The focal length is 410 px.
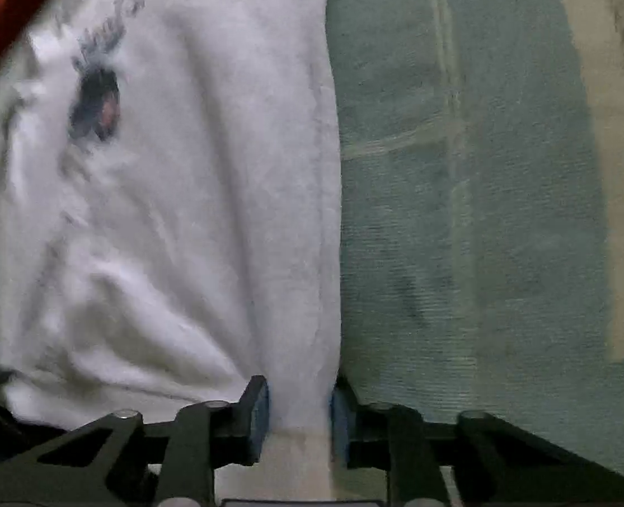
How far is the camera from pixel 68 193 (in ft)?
0.93

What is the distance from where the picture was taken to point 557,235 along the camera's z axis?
12.3 cm

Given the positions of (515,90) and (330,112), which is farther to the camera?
(330,112)

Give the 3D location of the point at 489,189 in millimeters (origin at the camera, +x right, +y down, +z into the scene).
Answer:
(62, -23, 137)

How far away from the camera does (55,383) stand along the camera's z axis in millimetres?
269

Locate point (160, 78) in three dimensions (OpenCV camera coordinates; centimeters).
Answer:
(-9.4, -11.3, 23.5)

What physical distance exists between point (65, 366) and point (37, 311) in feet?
0.23

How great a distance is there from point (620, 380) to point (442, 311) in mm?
69

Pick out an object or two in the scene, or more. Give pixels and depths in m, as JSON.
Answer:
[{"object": "green cover", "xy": [474, 220], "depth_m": 0.138}, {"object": "red fabric", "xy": [3, 8], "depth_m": 0.590}]

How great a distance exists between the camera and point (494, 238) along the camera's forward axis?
0.13 meters

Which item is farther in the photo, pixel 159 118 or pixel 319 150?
pixel 159 118

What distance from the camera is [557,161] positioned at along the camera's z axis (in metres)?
0.12

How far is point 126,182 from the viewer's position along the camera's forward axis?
0.24 metres

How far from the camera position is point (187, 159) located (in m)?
0.21

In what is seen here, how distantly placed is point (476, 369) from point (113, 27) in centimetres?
36.3

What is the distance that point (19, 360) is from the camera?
315mm

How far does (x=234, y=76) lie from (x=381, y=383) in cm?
15.9

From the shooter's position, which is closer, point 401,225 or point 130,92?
point 401,225
